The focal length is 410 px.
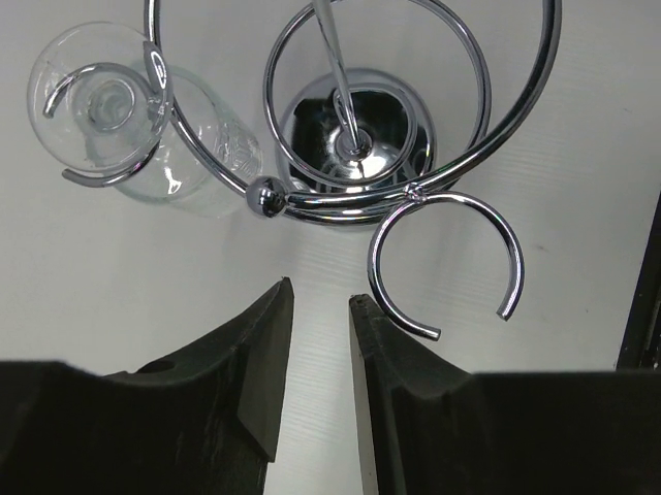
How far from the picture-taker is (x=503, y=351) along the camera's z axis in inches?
14.16

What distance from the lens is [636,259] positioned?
35.0 cm

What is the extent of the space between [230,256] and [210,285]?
34 millimetres

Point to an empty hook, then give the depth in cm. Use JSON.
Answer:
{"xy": [444, 263], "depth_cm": 36.6}

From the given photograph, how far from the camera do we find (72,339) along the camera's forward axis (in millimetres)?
399

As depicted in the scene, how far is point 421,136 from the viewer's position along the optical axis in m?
0.354

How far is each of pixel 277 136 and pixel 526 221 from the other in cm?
23.7

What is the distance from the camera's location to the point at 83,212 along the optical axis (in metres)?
0.400

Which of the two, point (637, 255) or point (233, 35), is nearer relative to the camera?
point (637, 255)

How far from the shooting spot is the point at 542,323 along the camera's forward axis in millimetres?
357

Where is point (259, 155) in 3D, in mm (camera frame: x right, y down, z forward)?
(-69, -91, 379)

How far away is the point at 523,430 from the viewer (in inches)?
1.45

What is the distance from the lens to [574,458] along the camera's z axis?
0.036 metres

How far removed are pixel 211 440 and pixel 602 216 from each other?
1.280 feet

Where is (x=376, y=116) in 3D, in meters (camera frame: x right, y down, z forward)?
(0.038, -0.121, 0.357)

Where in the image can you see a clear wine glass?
(119,113)

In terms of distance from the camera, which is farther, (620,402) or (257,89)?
(257,89)

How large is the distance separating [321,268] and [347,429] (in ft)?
0.494
